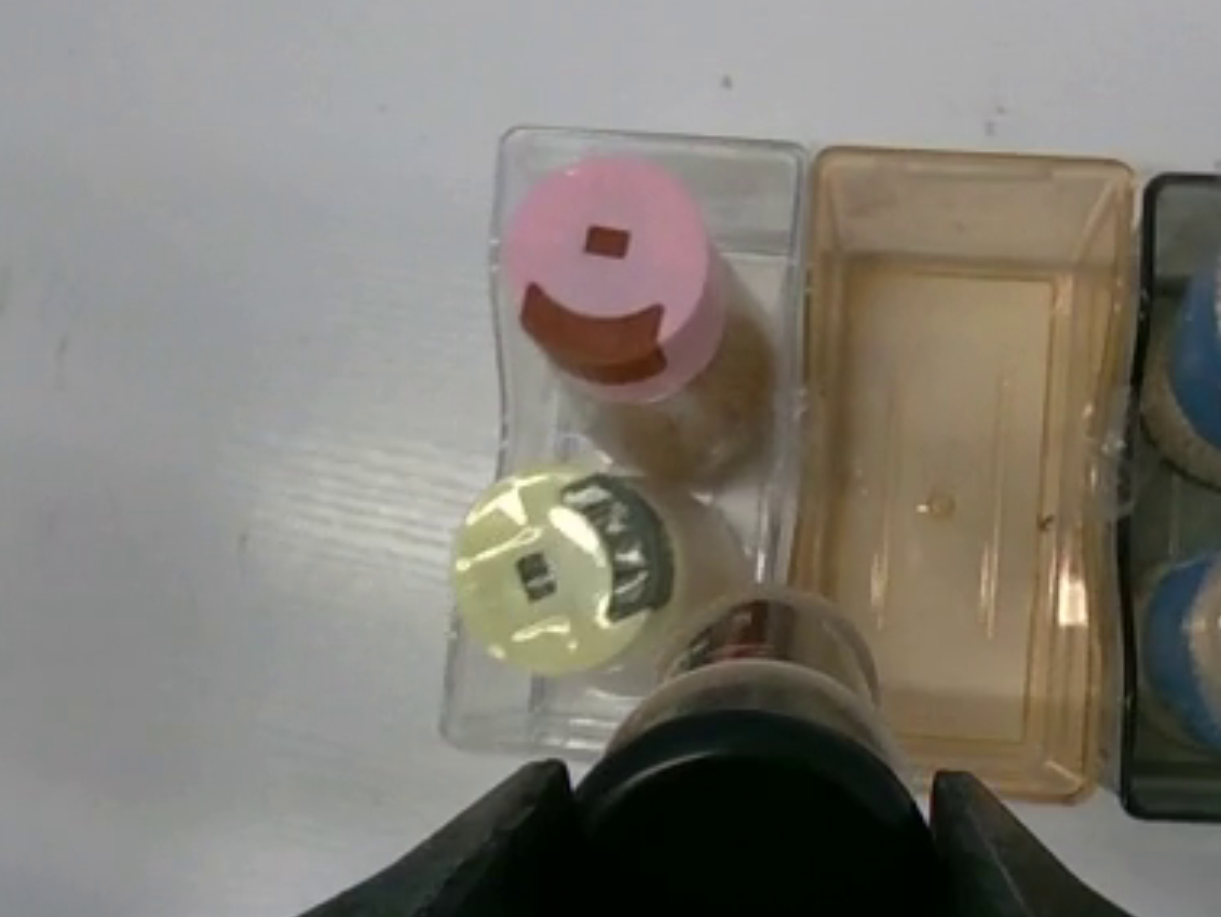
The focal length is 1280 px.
How much jaw opening does the pink-capped bottle require?
1.7 inches.

please estimate depth for the pink-capped bottle
10.7 inches.

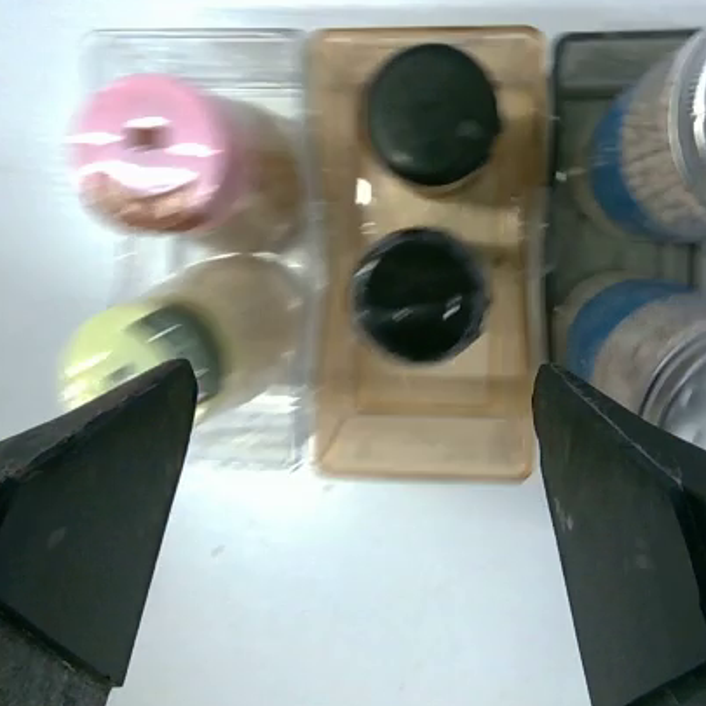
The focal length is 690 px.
please estimate depth for the pink-capped bottle
7.8 inches.

